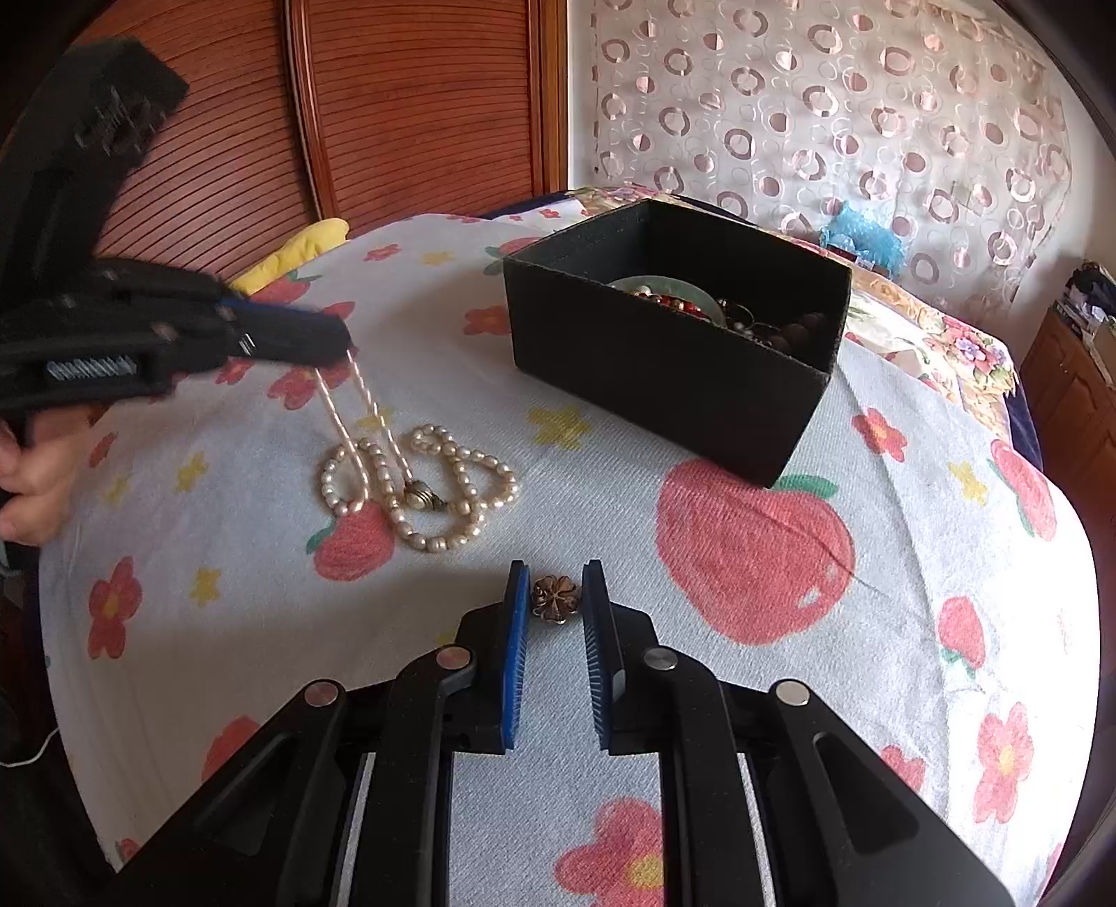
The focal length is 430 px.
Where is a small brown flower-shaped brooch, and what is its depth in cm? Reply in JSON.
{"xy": [556, 593], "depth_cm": 12.5}
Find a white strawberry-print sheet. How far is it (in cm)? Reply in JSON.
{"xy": [912, 571], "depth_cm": 12.3}
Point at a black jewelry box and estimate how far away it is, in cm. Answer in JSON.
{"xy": [688, 379], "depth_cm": 14.1}
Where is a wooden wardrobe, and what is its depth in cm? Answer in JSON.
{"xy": [307, 139], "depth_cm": 52.7}
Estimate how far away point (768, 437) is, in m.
0.134
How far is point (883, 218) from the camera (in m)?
1.181
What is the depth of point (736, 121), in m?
1.272
